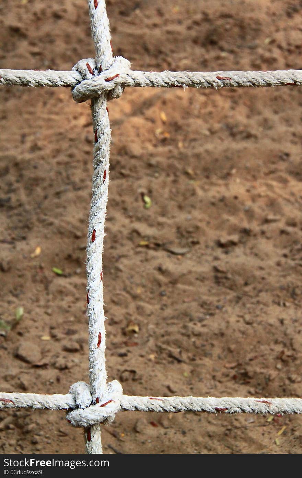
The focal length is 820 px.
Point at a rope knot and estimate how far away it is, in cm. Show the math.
Pixel: (100, 79)
Endpoints: (72, 90), (129, 68)
Size in pixels = √((129 − 72)² + (90 − 68)²) = 61 px
True size ≈ 5.7 cm
Distance = focal length × true size / size in pixels = 820 × 5.7 / 61 = 76.6 cm
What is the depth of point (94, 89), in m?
0.752
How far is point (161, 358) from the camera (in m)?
0.962
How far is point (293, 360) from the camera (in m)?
0.932
